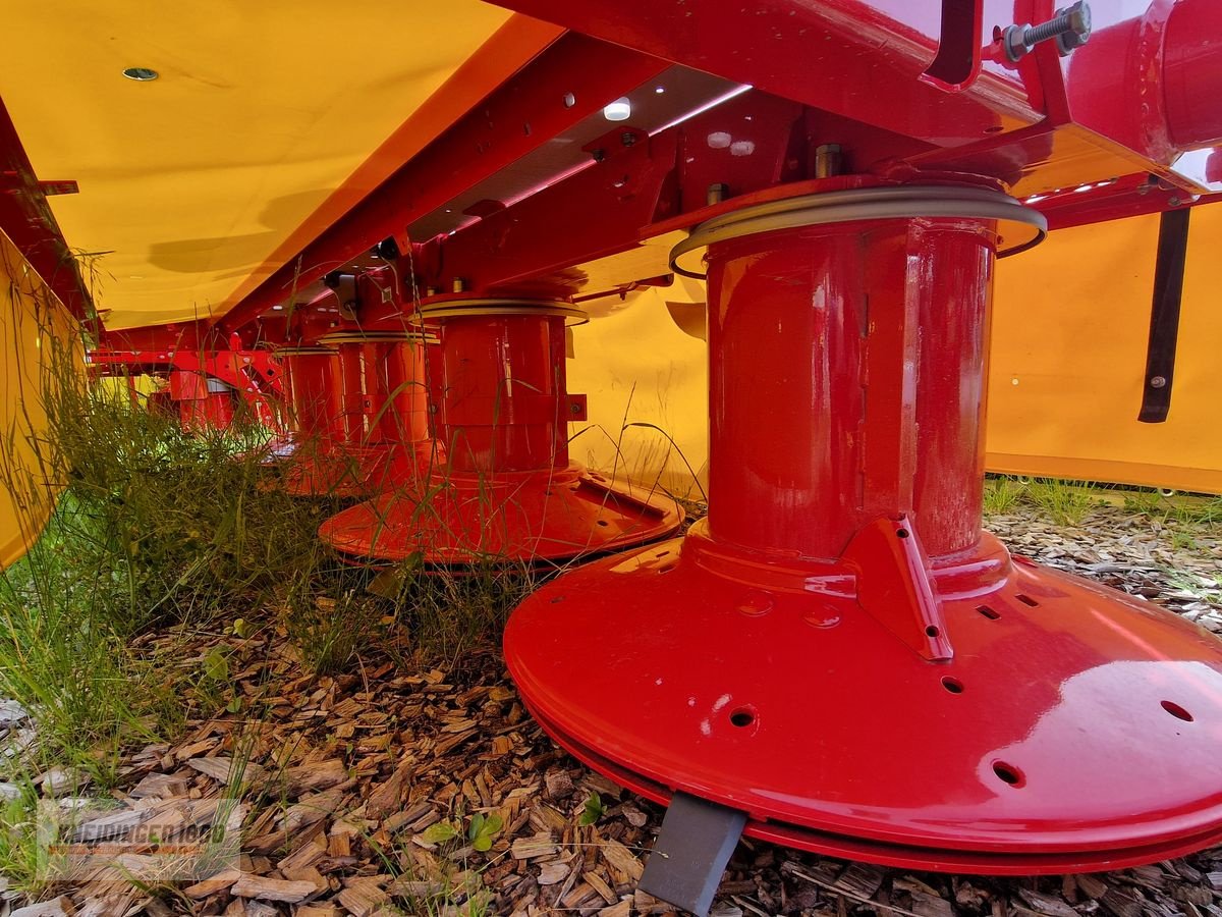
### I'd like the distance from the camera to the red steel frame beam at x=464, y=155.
Measured from the camera, the red steel frame beam at x=464, y=155 is 5.9 ft away.

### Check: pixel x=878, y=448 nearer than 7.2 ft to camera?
yes

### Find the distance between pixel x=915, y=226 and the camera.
Along the camera's viewing axis, pixel x=915, y=226 is 4.5 ft out.

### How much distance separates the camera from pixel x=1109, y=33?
Along the camera's viewing axis, pixel x=1109, y=33 is 3.9 ft out.

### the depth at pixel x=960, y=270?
In this image, the depth of pixel x=960, y=270 is roughly 4.7 ft.

